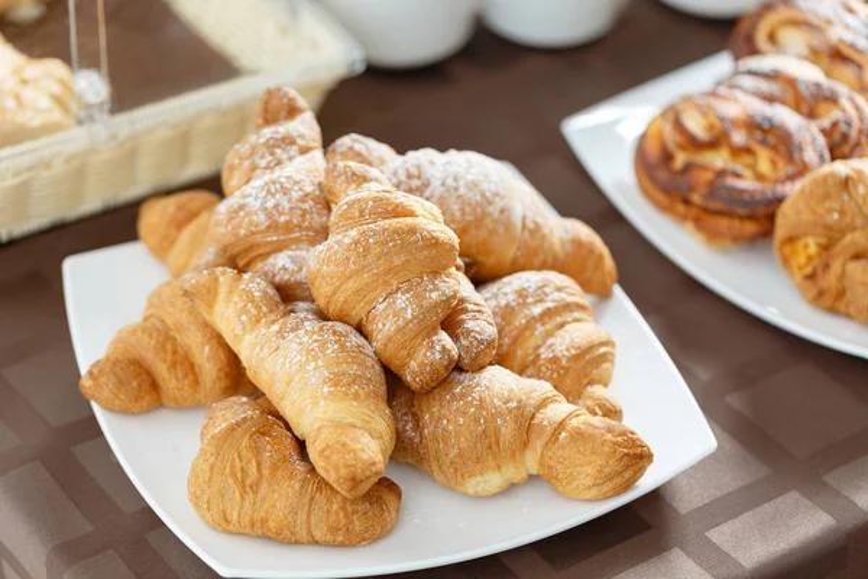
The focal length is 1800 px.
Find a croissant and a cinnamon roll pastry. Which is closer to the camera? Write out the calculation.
Croissant: at (489, 213), depth ~ 82.9 cm
Cinnamon roll pastry: at (726, 162), depth ~ 94.6 cm
Comparison: 82.9 < 94.6
Answer: croissant
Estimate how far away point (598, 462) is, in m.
0.753
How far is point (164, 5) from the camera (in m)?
1.002
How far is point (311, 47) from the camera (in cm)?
100.4
